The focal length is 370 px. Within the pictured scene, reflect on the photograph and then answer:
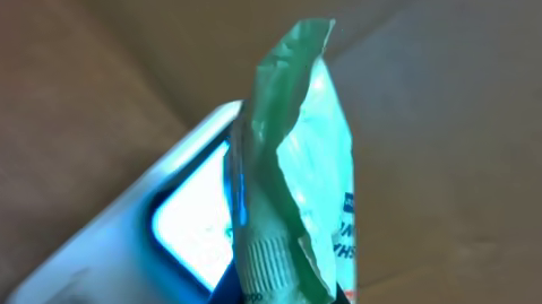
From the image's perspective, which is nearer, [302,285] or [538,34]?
[302,285]

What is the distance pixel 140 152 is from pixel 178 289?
0.360 ft

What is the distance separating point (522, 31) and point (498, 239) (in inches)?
4.69

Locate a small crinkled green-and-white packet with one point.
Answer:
(293, 193)

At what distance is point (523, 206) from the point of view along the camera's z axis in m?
0.199

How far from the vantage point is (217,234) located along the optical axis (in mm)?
141

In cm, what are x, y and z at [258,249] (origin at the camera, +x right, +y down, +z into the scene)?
(-0.2, 1.7, 6.6)

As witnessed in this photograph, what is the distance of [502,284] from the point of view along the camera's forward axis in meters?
0.223

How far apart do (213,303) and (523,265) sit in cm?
21.8

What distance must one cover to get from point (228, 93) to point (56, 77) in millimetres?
104

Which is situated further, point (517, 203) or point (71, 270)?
point (517, 203)

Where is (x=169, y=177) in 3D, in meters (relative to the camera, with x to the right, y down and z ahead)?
(-0.037, 0.009, 0.136)

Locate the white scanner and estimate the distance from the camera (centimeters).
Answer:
(108, 271), 12.8 centimeters

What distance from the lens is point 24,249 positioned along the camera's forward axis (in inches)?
6.32

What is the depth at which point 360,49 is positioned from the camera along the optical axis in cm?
20.6

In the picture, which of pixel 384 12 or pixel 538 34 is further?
pixel 384 12

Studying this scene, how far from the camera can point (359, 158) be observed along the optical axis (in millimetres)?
234

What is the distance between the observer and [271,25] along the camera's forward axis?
225 mm

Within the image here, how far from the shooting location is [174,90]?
262 mm
